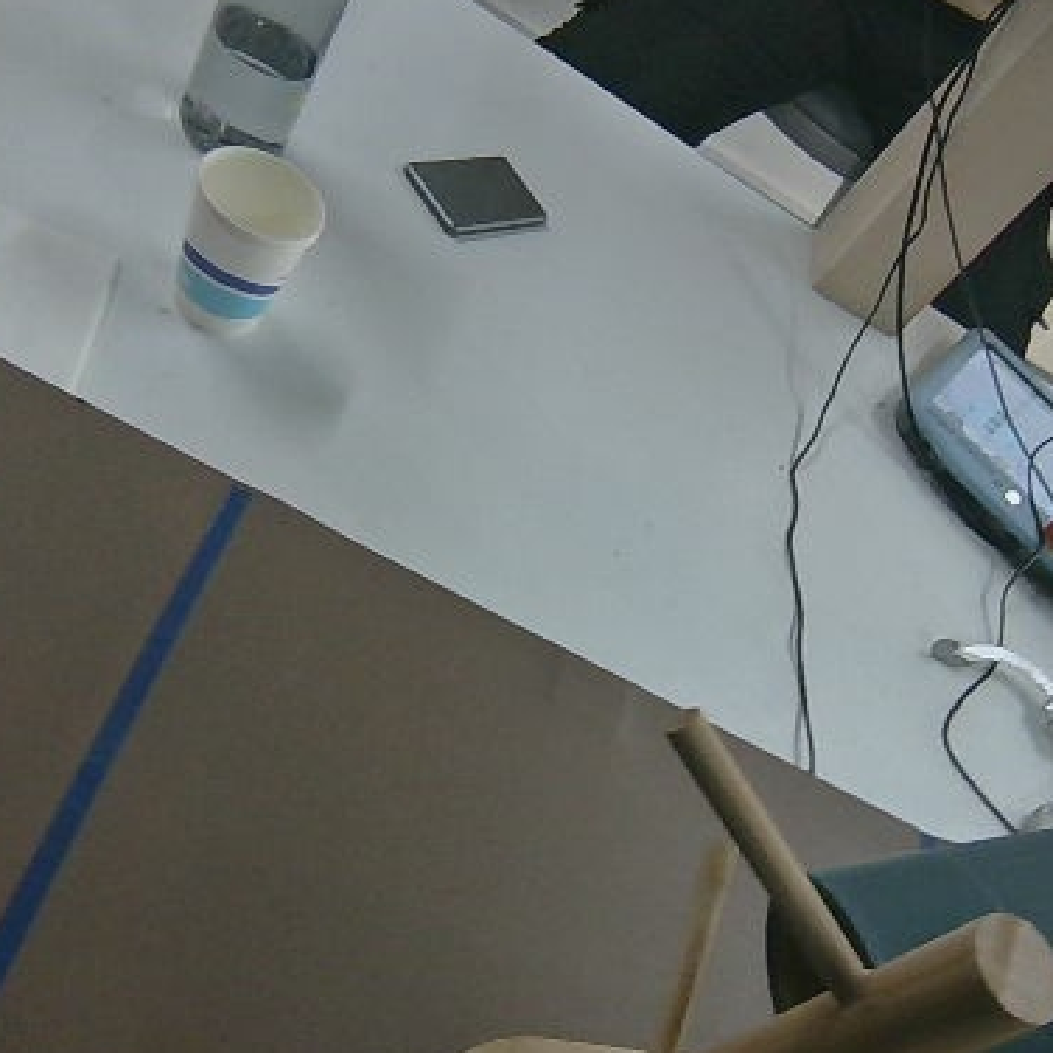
Is the width of the paper cup at pixel (250,233) smaller than 3 cm? Return a boolean.
Answer: false
On the screen, which way vertically is the paper cup at pixel (250,233) from the bottle at pixel (270,37)? Up or down?
Answer: down
To place the paper cup at pixel (250,233) at the horizontal centre of the image, should we move it left or right?
Answer: right
